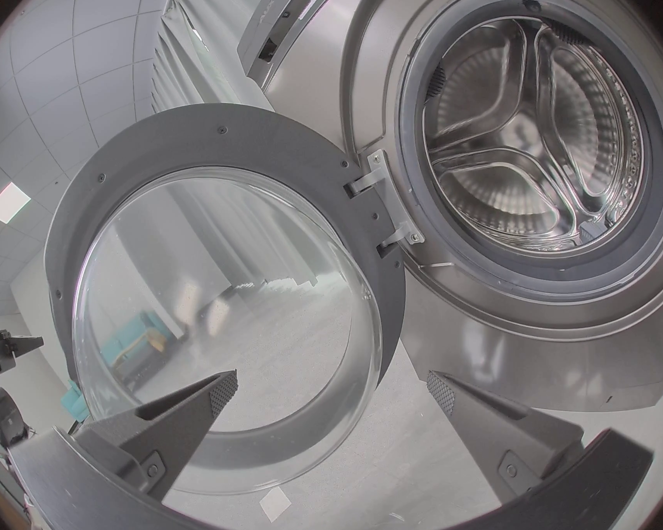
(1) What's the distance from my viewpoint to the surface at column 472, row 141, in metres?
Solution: Approx. 0.348 m.
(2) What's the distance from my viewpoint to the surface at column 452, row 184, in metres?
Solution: Approx. 0.435 m.
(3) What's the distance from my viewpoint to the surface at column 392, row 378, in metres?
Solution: Approx. 0.527 m.
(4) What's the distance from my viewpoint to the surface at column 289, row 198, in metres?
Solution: Approx. 0.197 m.
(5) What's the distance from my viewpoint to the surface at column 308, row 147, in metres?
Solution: Approx. 0.199 m.
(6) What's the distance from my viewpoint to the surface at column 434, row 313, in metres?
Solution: Approx. 0.306 m.
